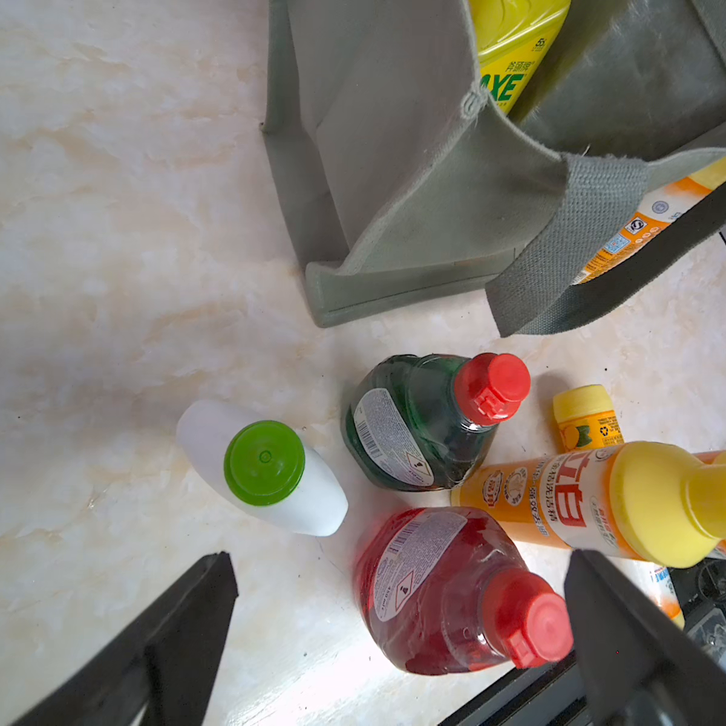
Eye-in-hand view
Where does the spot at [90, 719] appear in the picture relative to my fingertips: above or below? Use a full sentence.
In the picture, the spot at [90, 719] is below the fingertips.
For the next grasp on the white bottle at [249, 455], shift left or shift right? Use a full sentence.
Aligning the TCP with the white bottle at [249, 455] requires a shift to the left.
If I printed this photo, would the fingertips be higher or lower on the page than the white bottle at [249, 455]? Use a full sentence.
The fingertips are lower in the photo.
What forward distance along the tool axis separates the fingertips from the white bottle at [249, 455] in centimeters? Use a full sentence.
Along the tool axis, the white bottle at [249, 455] sits beyond the tool tip by 4.8 centimeters.
